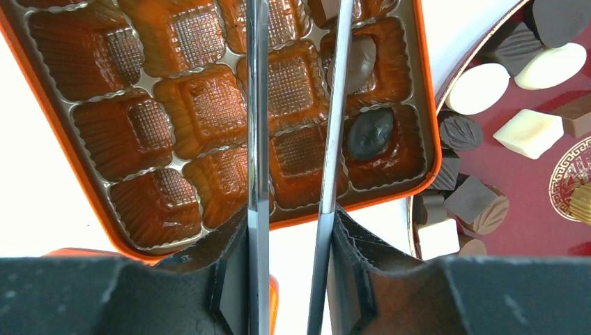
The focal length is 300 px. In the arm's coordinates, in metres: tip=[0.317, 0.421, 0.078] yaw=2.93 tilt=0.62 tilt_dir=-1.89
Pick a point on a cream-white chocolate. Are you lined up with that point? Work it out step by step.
Cream-white chocolate: pixel (528, 135)
Going straight down, the gripper lands at: (285, 170)
Error right in the image ≈ 0.154 m
Error up in the image ≈ 0.025 m
Image right, in the arm's axes = (cos(yaw), sin(yaw)) = (cos(2.93), sin(2.93)) = (-0.978, 0.210)
Image up, in the arm's axes = (-sin(yaw), cos(yaw)) = (-0.210, -0.978)
Move = error right * image right + error up * image up = 0.154 * (-0.978, 0.210) + 0.025 * (-0.210, -0.978) = (-0.156, 0.008) m
New position = tip + move = (0.317, 0.421) + (-0.156, 0.008) = (0.161, 0.429) m
Length of the move = sqrt((-0.156)^2 + 0.008^2) = 0.156 m
Lined up (within 0.02 m)? 0.156 >= 0.02, so no
